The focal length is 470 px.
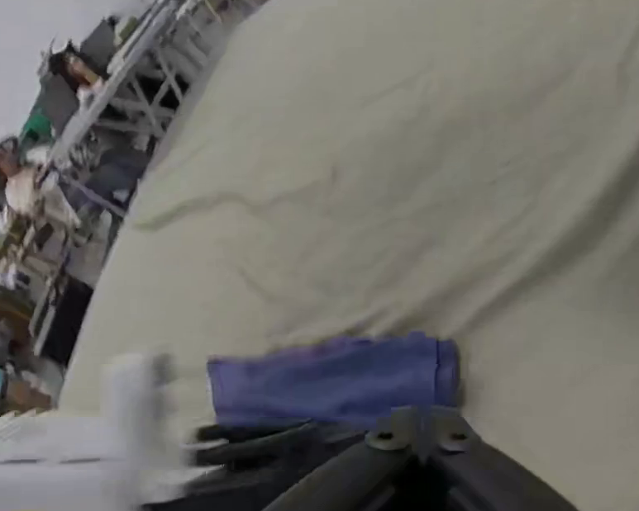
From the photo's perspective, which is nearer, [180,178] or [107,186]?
[180,178]

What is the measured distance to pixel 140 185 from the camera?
1.343 metres

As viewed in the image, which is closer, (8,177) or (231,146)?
(231,146)

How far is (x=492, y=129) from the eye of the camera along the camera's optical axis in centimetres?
42.9

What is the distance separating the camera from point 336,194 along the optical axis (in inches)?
22.42

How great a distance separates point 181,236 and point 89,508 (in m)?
0.746

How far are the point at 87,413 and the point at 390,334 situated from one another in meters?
0.780

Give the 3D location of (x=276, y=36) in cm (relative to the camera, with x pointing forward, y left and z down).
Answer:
(113.0, 12.8, -55.8)

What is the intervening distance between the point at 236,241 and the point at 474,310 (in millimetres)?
427

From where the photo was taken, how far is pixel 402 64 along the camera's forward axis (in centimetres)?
60.6

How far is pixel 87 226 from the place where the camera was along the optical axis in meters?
2.706

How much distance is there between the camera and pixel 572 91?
373 mm

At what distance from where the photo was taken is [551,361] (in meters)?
0.296

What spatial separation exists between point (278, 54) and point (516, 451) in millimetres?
983

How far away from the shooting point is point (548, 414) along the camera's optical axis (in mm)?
282

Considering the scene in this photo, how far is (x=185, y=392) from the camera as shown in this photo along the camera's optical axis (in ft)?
2.049

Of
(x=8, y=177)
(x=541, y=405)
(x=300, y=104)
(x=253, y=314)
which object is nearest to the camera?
(x=541, y=405)

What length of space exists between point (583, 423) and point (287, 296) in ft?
1.178

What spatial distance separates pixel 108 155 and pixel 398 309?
2.611 metres

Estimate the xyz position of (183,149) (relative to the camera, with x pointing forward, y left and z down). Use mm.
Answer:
(1183, 362, -267)

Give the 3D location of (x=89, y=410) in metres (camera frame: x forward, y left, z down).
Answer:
(0.884, 0.482, 0.322)

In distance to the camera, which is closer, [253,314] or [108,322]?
[253,314]

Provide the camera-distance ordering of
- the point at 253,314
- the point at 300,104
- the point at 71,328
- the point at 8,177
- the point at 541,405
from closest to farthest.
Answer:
1. the point at 541,405
2. the point at 253,314
3. the point at 300,104
4. the point at 71,328
5. the point at 8,177
